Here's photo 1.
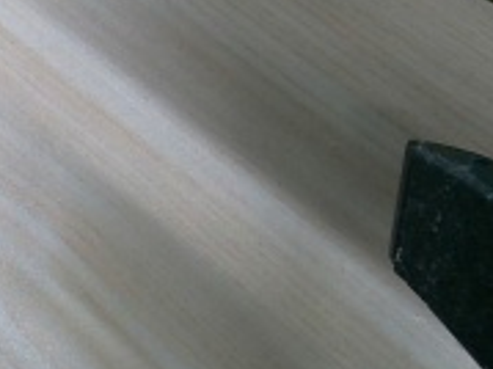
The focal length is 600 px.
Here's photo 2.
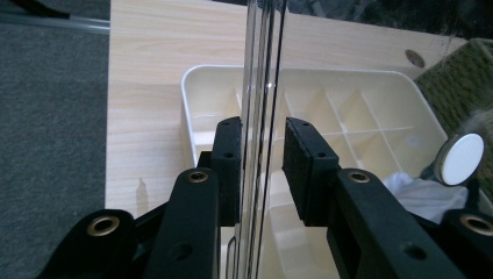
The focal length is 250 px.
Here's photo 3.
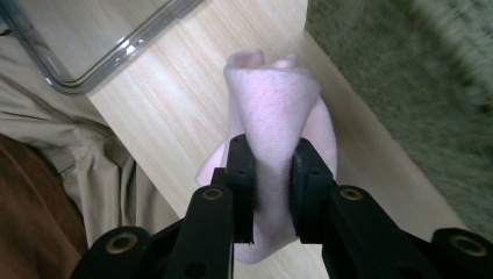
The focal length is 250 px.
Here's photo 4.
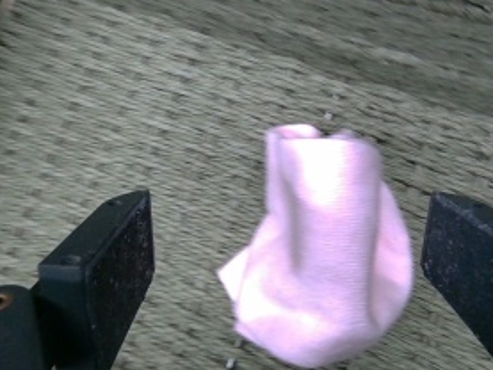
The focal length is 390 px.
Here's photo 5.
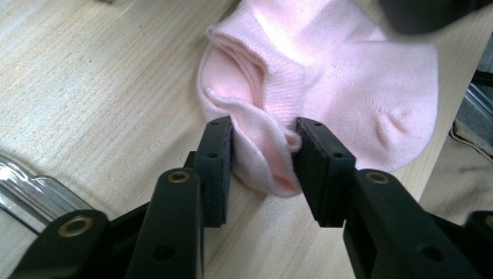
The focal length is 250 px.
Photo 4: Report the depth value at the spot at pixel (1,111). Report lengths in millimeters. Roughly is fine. 210
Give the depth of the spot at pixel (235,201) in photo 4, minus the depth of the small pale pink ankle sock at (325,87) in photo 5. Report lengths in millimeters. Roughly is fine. 81
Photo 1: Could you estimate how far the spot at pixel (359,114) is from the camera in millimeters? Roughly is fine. 135
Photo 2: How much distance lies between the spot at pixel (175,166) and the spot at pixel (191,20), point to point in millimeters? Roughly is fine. 226
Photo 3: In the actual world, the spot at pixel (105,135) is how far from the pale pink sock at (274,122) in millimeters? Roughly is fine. 237
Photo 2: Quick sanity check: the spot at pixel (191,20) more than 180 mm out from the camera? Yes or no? Yes
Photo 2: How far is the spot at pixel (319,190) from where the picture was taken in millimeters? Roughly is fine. 80
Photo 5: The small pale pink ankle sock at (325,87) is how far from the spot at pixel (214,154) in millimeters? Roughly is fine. 56
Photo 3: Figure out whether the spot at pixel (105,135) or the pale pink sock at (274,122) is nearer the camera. pale pink sock at (274,122)
